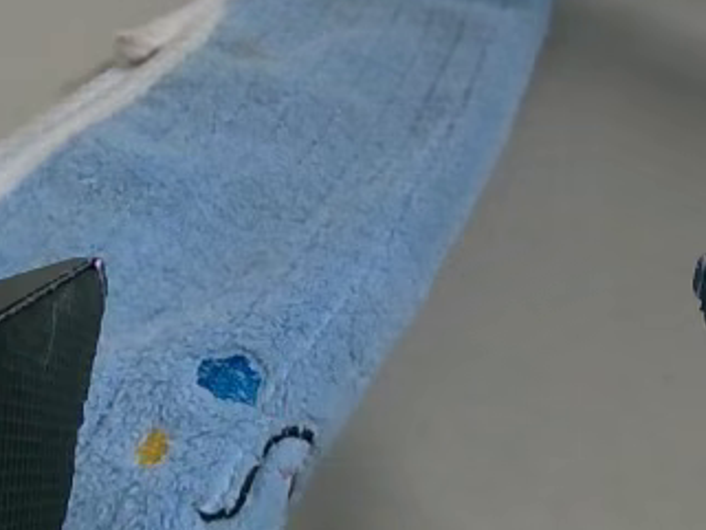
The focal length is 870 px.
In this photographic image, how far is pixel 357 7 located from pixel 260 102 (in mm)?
71

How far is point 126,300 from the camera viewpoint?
6.69 inches

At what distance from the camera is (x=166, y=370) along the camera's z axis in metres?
0.148

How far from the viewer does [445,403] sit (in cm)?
17.5

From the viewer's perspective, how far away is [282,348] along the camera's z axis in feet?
0.528

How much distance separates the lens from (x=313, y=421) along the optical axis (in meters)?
0.154

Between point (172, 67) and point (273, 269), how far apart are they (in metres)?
0.091

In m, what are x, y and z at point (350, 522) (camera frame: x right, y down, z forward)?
(0.000, 0.044, 0.153)

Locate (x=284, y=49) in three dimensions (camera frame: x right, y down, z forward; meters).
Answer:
(-0.021, -0.066, 0.261)

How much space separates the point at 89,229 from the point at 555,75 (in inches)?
6.72

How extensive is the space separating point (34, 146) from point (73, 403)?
0.429 feet

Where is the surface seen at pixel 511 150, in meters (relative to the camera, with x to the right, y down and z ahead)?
(0.045, -0.033, 0.247)

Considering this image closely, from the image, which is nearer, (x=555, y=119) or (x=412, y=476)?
(x=412, y=476)

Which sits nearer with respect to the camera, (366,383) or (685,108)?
(366,383)

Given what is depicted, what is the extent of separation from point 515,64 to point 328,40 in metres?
0.063

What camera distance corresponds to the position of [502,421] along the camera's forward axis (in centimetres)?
17.5

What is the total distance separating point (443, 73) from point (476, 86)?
11 mm

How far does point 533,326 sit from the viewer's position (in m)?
0.196

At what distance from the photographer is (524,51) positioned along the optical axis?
0.955 feet

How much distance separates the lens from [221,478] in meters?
0.136

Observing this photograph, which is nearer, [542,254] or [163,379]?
[163,379]
